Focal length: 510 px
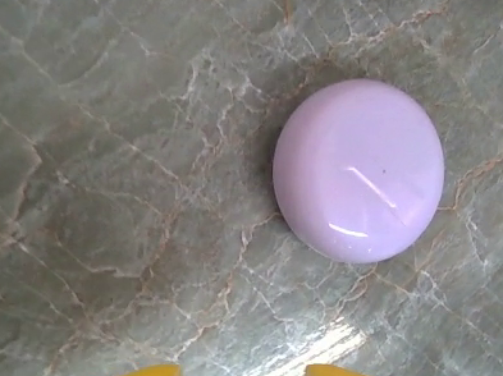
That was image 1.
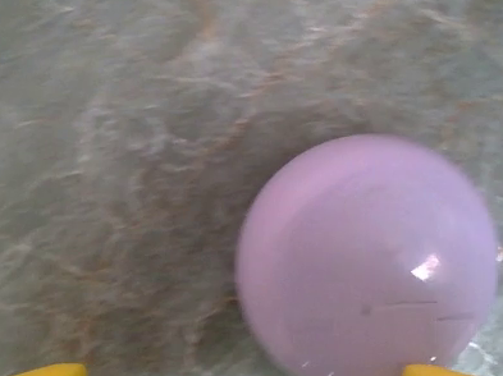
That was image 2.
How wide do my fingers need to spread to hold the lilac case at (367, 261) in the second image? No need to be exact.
The lilac case at (367, 261) in the second image: about 5 centimetres.
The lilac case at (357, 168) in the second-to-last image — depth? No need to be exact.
About 13 centimetres.
